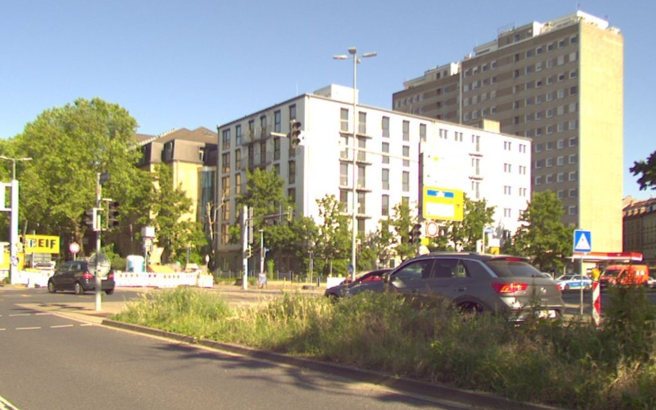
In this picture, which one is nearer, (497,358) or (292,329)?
(497,358)

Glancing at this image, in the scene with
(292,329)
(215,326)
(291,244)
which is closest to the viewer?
(292,329)

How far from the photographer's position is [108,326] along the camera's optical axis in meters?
13.7

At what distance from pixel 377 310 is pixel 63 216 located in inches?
2595

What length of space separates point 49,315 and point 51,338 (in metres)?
7.41

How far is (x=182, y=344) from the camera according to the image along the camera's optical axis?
1100 cm

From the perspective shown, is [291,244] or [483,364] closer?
[483,364]

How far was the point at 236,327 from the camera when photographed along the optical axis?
10.4 metres

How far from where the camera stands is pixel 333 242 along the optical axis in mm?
59376

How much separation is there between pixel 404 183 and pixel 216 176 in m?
23.1

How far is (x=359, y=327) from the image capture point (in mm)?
8352

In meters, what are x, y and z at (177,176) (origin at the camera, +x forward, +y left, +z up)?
(78.03, 18.64, 3.42)

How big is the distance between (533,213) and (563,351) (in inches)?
2872

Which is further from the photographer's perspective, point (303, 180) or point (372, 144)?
point (372, 144)

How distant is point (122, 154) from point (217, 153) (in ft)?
39.0

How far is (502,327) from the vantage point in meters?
8.06

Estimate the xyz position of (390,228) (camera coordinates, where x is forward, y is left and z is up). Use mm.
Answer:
(63629, -6085, -2254)

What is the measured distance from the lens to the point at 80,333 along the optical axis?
13.4 m

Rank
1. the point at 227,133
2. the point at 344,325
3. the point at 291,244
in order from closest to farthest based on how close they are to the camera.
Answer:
the point at 344,325, the point at 291,244, the point at 227,133

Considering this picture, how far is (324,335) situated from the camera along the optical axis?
8915 mm

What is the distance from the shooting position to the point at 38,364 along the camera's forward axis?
908 cm

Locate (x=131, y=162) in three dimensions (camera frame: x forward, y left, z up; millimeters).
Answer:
(75564, 23499, 4898)

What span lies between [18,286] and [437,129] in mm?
49334
